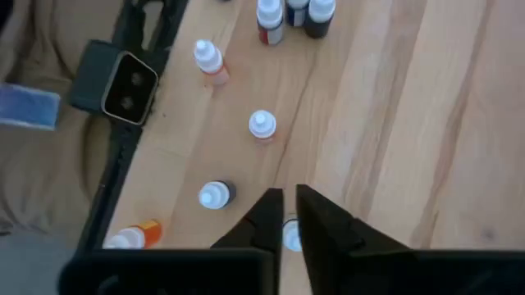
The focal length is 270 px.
How far back from the lens is the tiny white-capped bottle at (207, 53)?
Options: 4 inches | 7 inches
7 inches
Width of the tiny white-capped bottle at (207, 53) greater than 2 inches?
Options: Yes | No
No
